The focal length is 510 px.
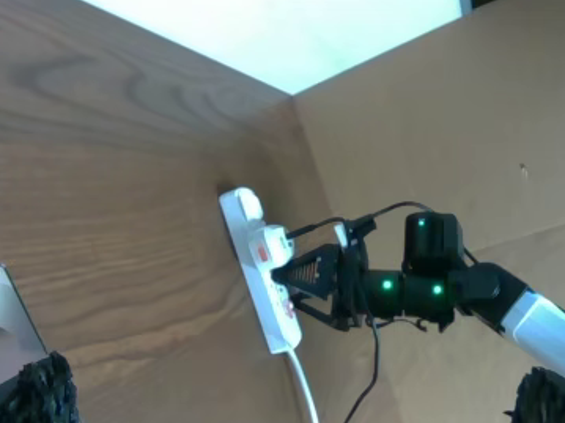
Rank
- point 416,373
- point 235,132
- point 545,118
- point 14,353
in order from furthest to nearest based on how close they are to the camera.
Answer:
1. point 416,373
2. point 545,118
3. point 235,132
4. point 14,353

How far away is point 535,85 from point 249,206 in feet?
1.920

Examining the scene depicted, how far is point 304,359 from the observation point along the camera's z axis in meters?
0.702

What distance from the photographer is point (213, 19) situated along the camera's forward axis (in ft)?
2.192

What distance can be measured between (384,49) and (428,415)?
71.4 centimetres

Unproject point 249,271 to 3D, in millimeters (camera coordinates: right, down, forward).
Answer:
(-40, 73, 623)

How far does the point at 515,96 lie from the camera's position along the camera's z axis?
0.896 meters

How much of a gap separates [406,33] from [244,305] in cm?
62.1

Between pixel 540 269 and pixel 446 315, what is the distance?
41.2 centimetres

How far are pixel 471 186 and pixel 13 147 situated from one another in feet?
2.550

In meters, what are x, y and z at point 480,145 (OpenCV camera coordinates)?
(0.362, -0.121, 0.923)

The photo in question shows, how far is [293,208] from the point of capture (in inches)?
33.80

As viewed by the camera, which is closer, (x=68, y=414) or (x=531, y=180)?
(x=68, y=414)

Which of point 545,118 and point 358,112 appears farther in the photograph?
point 358,112

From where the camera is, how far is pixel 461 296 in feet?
1.788

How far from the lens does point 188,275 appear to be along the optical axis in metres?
0.523

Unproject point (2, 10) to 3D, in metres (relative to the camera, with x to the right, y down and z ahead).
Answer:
(-0.227, -0.163, 0.418)

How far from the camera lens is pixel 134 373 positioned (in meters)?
0.412

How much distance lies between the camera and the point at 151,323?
0.450m

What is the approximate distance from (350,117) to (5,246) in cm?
77.7

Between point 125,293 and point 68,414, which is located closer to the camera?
point 68,414

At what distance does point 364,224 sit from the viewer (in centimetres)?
66.3

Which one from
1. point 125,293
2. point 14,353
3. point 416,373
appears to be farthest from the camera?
point 416,373
